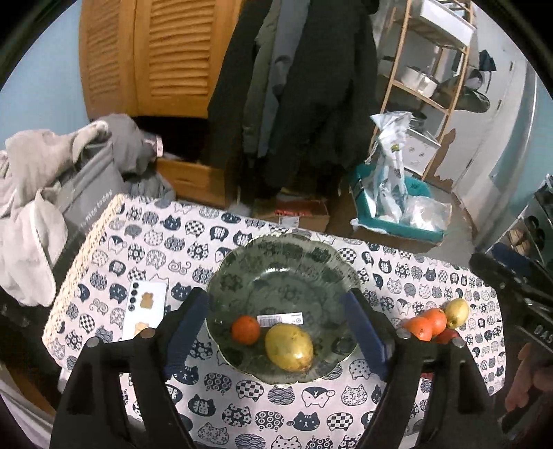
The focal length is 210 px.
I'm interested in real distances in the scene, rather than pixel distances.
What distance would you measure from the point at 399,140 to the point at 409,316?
526 millimetres

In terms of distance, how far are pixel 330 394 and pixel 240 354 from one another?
155 millimetres

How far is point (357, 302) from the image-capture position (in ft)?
0.325

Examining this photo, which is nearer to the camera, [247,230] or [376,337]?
[376,337]

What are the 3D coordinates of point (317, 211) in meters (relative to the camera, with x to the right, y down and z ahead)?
(0.167, -0.085, 0.823)

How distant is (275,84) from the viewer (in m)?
0.427

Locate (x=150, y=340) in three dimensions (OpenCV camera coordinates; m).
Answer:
(-0.049, 0.043, 0.066)

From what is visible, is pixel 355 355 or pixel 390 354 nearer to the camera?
pixel 390 354

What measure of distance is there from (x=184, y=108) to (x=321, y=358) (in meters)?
0.789

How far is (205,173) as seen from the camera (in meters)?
0.786

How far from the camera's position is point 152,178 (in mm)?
750

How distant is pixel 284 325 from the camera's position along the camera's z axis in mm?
284

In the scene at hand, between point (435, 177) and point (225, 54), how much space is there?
1933mm

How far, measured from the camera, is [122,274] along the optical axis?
0.326m

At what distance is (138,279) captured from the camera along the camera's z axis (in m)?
0.332

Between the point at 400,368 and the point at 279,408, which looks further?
the point at 279,408

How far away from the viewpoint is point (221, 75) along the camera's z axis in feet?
1.460
